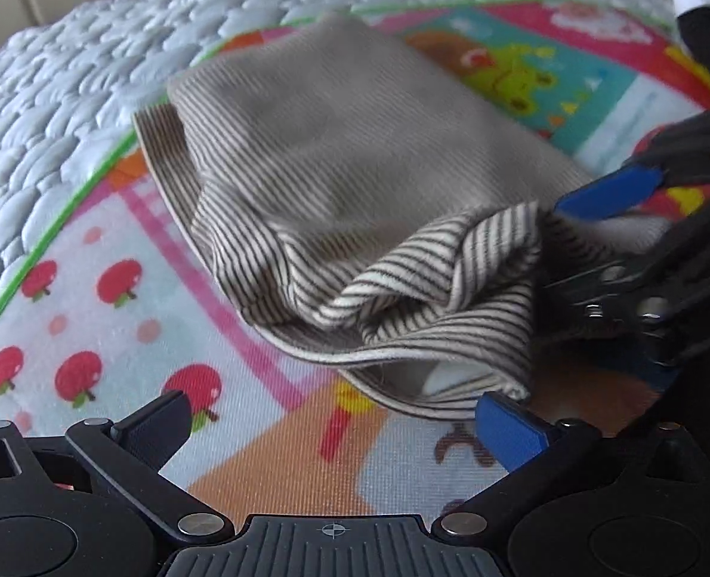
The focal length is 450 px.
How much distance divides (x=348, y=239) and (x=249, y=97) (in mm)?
124

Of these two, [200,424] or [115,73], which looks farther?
[115,73]

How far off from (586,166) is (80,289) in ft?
1.049

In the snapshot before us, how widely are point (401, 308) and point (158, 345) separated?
126mm

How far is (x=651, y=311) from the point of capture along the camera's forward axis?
0.107 metres

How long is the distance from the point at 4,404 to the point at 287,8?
46.5cm

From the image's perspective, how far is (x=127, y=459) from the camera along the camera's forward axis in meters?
0.076

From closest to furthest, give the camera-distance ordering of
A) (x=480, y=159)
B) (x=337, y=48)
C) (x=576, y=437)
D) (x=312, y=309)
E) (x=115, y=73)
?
1. (x=576, y=437)
2. (x=312, y=309)
3. (x=480, y=159)
4. (x=337, y=48)
5. (x=115, y=73)

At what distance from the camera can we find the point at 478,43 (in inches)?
13.59

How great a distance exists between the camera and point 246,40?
366 millimetres

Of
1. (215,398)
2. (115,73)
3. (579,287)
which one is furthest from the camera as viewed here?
(115,73)

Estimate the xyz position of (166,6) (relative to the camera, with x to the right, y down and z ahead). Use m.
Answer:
(-0.256, -0.391, 0.487)

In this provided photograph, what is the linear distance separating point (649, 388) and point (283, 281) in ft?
0.576

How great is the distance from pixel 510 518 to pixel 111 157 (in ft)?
1.118

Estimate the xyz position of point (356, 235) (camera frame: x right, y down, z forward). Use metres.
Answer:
(0.001, -0.022, 0.184)

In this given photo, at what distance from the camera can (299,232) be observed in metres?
0.180

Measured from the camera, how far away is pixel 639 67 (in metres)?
0.302

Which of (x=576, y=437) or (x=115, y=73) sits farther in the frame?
(x=115, y=73)

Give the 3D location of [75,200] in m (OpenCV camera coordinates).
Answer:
(-0.198, -0.063, 0.269)

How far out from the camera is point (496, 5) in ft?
1.271

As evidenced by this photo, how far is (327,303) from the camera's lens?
0.161m

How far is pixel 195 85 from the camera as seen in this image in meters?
0.243
